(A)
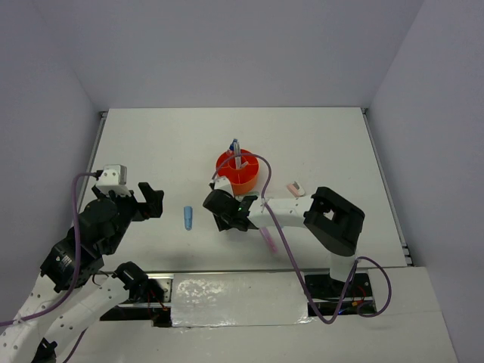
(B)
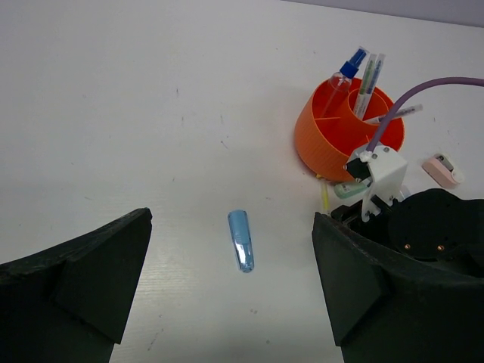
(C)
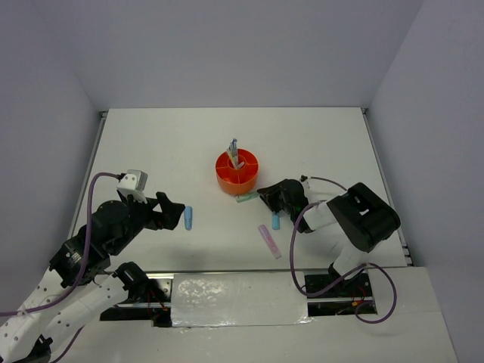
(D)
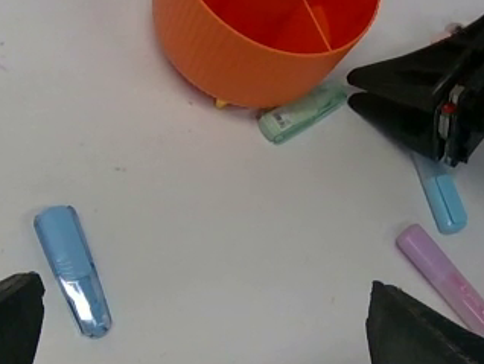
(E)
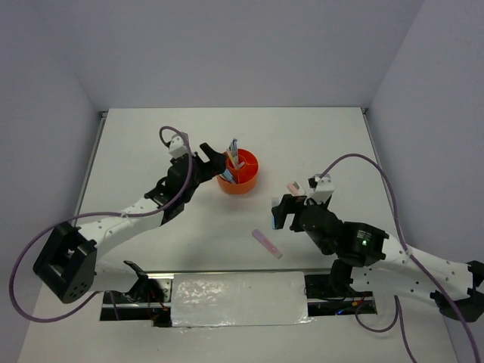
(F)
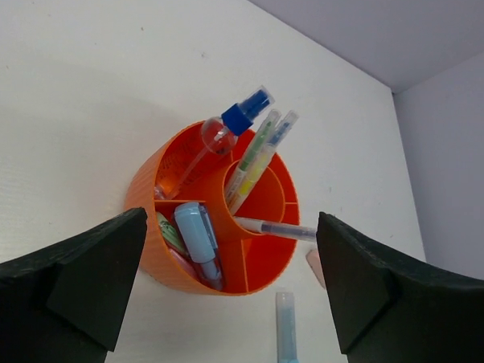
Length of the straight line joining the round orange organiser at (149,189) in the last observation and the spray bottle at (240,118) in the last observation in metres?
0.087
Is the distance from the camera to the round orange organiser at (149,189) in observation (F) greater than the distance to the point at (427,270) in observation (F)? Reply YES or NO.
YES.
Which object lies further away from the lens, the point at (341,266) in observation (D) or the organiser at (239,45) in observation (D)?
point at (341,266) in observation (D)
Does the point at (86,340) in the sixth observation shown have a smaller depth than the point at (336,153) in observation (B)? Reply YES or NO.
YES.
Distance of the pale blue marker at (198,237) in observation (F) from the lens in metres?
0.236
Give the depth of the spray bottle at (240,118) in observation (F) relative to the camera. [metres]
0.246
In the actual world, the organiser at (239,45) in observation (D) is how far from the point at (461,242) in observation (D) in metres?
0.253
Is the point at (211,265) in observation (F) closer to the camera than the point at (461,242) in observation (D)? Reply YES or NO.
YES.
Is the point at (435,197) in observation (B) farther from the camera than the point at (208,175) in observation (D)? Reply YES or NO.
NO.
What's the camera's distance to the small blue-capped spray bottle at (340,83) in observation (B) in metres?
0.426
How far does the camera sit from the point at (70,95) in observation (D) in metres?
0.417
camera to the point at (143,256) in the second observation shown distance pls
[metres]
0.141
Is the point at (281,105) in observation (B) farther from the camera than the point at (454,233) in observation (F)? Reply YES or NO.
NO.
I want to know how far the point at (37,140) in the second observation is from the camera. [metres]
0.411
